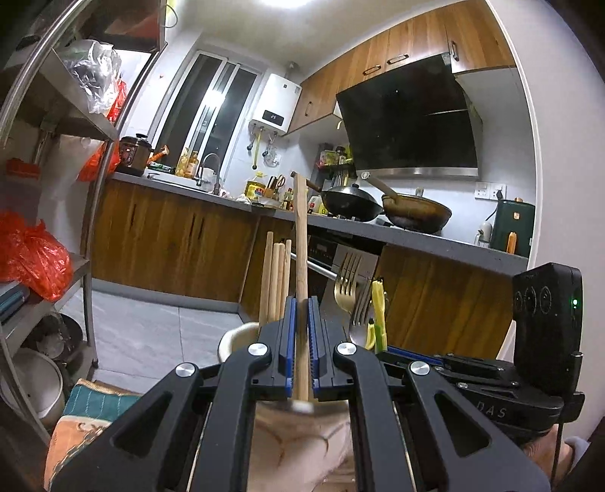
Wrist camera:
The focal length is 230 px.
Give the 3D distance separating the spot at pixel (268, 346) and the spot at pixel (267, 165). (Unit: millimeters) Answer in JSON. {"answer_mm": 2161}
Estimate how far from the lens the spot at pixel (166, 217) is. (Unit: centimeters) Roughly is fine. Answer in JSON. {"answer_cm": 128}
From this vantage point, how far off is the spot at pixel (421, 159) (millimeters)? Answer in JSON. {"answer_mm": 1075}
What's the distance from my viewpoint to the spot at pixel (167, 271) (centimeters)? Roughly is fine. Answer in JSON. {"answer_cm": 134}
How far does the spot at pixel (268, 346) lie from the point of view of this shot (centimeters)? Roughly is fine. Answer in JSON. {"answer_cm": 8}
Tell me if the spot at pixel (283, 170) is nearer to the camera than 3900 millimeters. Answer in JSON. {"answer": true}
